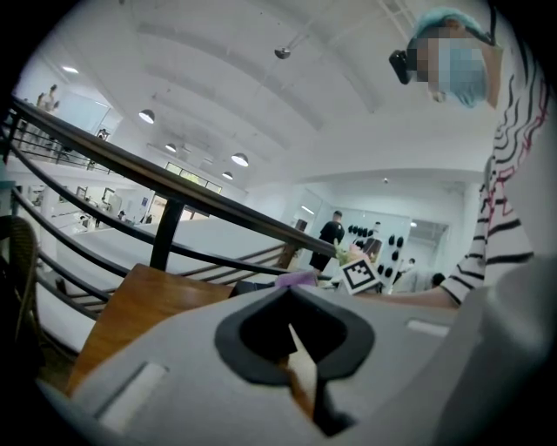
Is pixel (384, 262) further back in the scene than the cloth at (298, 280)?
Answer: Yep.
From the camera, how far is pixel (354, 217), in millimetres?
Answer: It's about 4480 millimetres away.
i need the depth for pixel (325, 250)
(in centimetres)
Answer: Roughly 85.6 centimetres.
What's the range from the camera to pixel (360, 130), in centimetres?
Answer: Pixel (360, 130) sits about 221.3 centimetres away.
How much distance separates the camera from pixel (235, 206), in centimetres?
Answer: Roughly 49.8 centimetres.
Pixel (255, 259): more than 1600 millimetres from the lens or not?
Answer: Yep.
